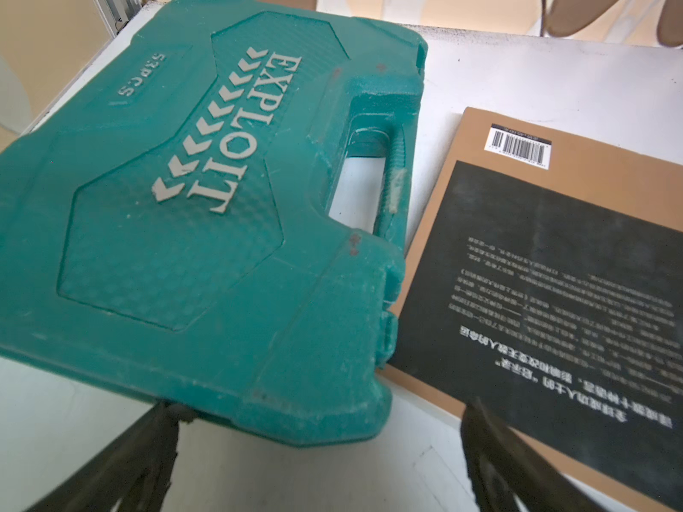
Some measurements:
Find the distance between the point at column 110, row 15 and the camera. Use cm. Answer: The camera is 30.8 cm from the point at column 110, row 15.
Find the distance between the point at column 521, row 158 and the camera. Use cm. Answer: The camera is 20.0 cm from the point at column 521, row 158.
Find the distance between the point at column 80, row 452 and the camera. Use cm. Answer: The camera is 11.5 cm from the point at column 80, row 452.
Find the distance between the point at column 622, row 425 and the camera. Use cm. Answer: The camera is 12.4 cm from the point at column 622, row 425.
Find the distance between the point at column 5, row 415 and the camera. Use cm. Answer: The camera is 11.7 cm from the point at column 5, row 415.
Find the distance between the point at column 132, row 68 and the camera. Use cm. Answer: The camera is 15.3 cm from the point at column 132, row 68.
Based on this photo, what's the distance between the point at column 132, row 68 and the point at column 80, row 452 in cm? Answer: Somewhere around 18.4 cm.
